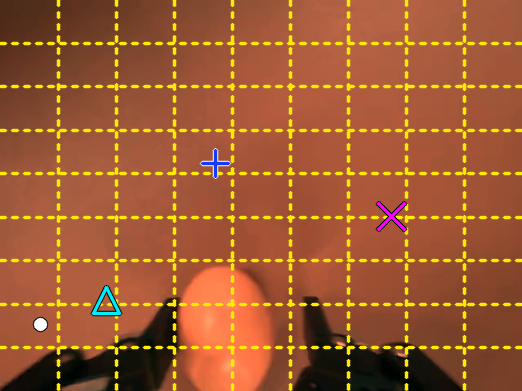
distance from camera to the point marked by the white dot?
16.0 cm
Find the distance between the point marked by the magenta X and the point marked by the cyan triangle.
16.3 cm
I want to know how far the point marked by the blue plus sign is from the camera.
17.6 cm
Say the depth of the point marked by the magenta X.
18.2 cm
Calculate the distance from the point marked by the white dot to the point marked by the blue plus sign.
12.1 cm
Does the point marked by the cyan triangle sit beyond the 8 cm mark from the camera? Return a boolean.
true
